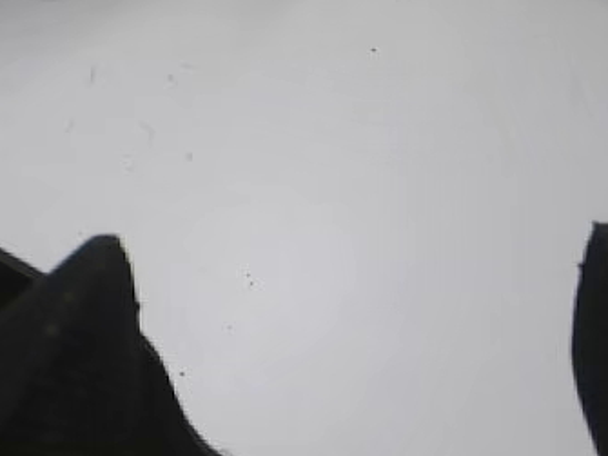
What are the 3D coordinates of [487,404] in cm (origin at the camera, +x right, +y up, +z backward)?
(7.0, -6.6, -34.6)

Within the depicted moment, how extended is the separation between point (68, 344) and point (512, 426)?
272 mm

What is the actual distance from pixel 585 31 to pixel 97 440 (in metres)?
0.398

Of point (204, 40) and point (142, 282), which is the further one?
point (204, 40)

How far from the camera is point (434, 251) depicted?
380mm

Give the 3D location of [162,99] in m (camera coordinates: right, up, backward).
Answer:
(-0.067, 0.061, -0.425)

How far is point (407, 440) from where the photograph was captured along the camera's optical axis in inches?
13.39

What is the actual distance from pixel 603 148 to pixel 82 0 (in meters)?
0.271

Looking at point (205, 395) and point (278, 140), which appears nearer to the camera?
point (205, 395)

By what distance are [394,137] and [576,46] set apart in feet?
0.373

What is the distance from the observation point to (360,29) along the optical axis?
1.468ft

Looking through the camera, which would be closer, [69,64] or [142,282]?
[142,282]

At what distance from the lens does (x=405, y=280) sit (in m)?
0.373

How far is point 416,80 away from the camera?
429 millimetres

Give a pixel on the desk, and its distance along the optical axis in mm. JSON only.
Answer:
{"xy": [385, 75], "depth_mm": 431}

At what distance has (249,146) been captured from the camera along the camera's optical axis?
1.344ft

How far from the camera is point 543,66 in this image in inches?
17.08

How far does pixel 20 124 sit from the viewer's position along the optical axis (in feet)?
1.369
